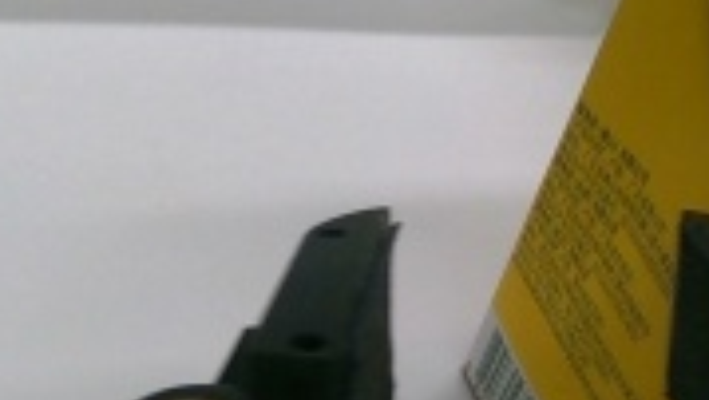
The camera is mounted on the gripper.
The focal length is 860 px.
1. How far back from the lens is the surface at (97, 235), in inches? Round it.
Around 7 in
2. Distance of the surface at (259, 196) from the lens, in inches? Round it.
Around 8 in
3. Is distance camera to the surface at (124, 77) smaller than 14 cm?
No
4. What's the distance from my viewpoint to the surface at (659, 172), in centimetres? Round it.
Around 11 cm
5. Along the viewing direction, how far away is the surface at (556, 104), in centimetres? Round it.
Around 24 cm
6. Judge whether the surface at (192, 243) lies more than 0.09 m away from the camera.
Yes
